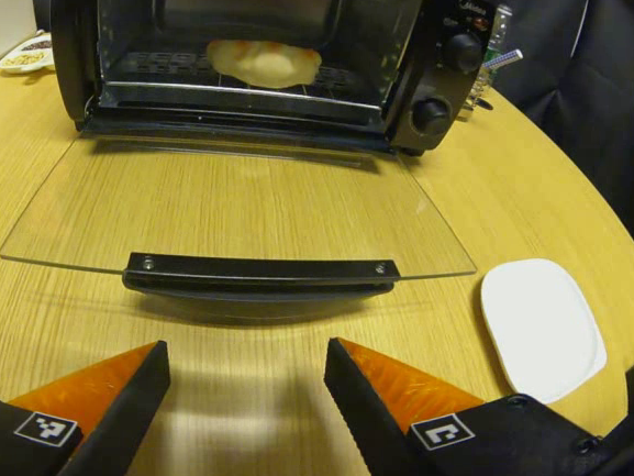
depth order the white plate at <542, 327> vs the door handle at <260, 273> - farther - The white plate
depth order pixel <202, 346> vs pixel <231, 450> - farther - Pixel <202, 346>
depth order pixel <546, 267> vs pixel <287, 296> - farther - Pixel <546, 267>
